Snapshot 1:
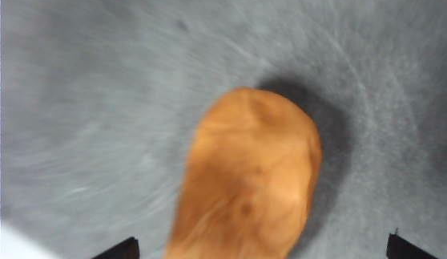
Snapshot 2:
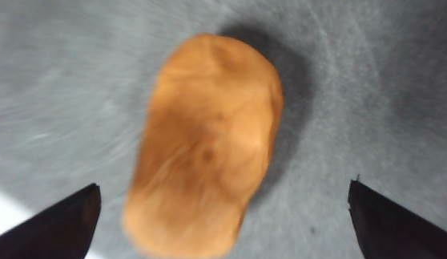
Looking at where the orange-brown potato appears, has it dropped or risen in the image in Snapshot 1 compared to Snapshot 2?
dropped
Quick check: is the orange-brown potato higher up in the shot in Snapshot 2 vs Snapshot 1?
yes
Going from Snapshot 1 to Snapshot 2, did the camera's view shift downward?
yes
